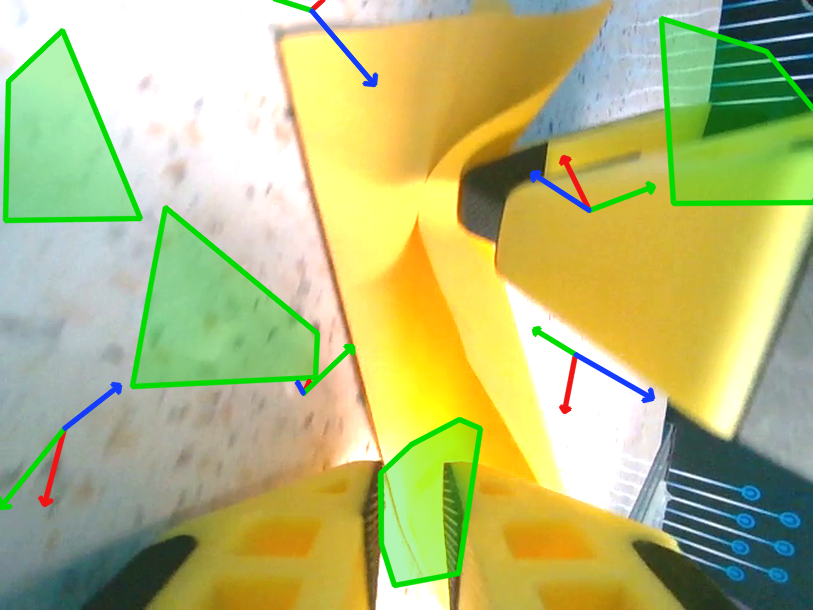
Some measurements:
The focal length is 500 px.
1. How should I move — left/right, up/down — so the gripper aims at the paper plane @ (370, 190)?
0.008 metres to the left, 0.050 metres up
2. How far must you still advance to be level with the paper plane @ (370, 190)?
0.022 metres
